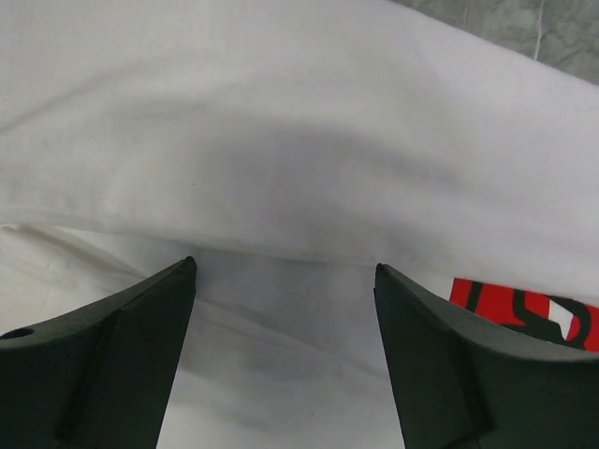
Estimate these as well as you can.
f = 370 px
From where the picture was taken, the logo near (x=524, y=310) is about 19 centimetres away.
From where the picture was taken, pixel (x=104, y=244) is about 14 centimetres away.
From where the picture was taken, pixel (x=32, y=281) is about 14 centimetres away.
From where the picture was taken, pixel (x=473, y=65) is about 16 centimetres away.
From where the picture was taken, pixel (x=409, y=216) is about 17 centimetres away.
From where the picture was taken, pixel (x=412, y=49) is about 15 centimetres away.
